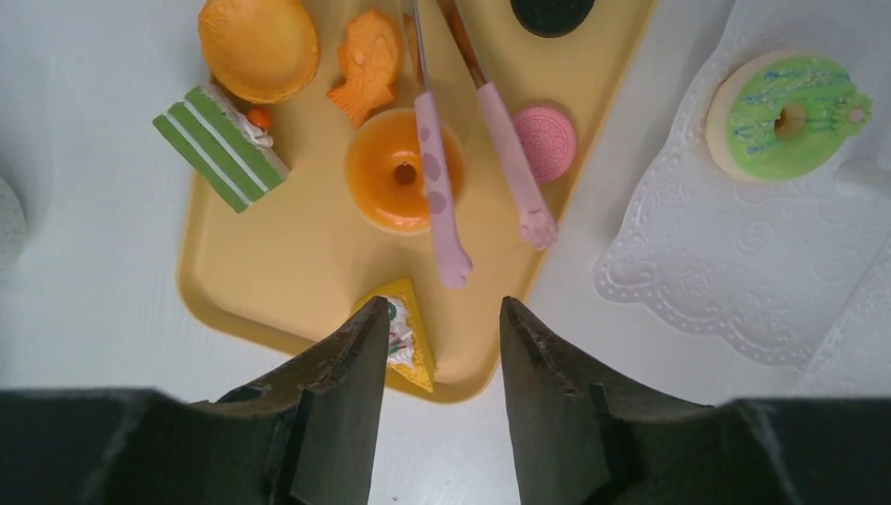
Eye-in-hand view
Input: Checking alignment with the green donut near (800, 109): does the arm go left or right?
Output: Right
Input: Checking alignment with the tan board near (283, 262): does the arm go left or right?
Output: Left
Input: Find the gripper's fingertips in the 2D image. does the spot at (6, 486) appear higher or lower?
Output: Lower
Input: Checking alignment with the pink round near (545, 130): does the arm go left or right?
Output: Right
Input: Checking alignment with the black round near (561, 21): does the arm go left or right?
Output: Right
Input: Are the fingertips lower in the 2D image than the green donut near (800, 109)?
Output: Yes
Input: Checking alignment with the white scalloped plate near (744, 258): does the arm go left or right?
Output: Right
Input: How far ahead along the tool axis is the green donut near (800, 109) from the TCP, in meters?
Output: 0.12 meters
